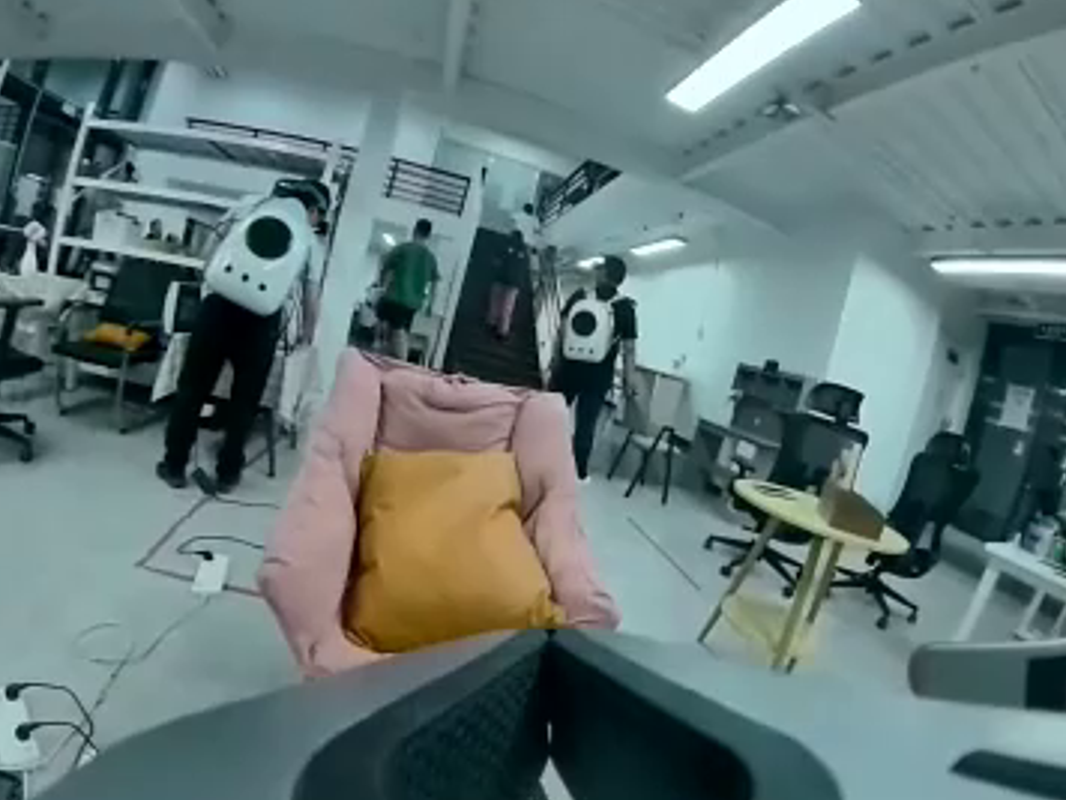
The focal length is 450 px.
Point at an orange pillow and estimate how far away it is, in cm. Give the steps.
Position in the image: (444, 555)
Edge pixels: (357, 552), (534, 552)
Size in the image = 534 - 357 = 177 px
True size: about 34.0 cm
Depth = focal length * true size / size in the image = 450 * 34.0 / 177 = 86.4 cm
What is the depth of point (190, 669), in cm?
90.3
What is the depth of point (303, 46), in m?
2.646
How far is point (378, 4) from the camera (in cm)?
220.9
